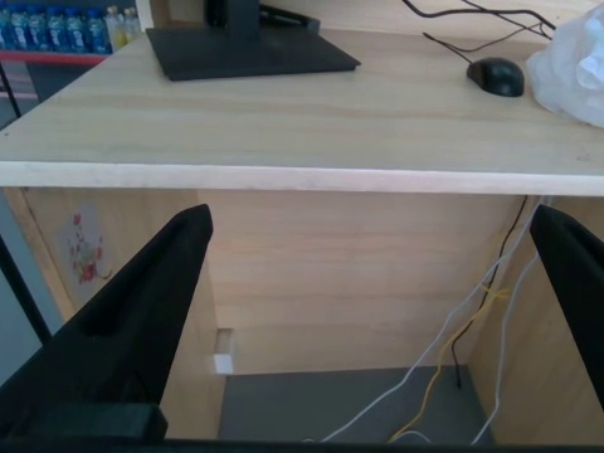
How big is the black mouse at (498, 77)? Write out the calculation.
Actual size: about 6.4 cm
Endpoints: (468, 77), (524, 77)
Apparent size = 524 - 468 = 56 px
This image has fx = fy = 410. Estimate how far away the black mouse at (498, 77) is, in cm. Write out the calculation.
Depth = focal length * actual size / apparent size = 410 * 6.4 / 56 = 46.9 cm
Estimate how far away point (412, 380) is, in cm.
121.5
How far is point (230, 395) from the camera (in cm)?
115.2
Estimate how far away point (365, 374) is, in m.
1.215
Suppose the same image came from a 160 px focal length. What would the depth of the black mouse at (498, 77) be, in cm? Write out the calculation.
Depth = focal length * actual size / apparent size = 160 * 6.4 / 56 = 18.3 cm
